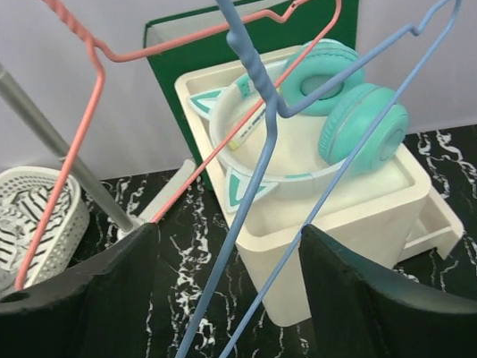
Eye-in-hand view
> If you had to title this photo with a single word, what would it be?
Hangers
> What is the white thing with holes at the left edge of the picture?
A basket
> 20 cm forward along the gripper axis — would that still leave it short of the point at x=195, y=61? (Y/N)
Y.
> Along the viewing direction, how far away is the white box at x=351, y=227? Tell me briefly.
31.6 cm.
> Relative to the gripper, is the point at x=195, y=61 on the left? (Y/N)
Y.
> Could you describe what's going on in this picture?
Pink and blue hangers with twisted necks cross the foreground, close to the camera, with two dark gripper fingers at the bottom edge. Behind them, a white bin holding mint-green and white headphones stands on a dark speckled surface. A white basket with holes is at the left, and something green stands behind the bin against a pale wall.
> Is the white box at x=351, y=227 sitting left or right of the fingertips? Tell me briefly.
Confirmed: right.
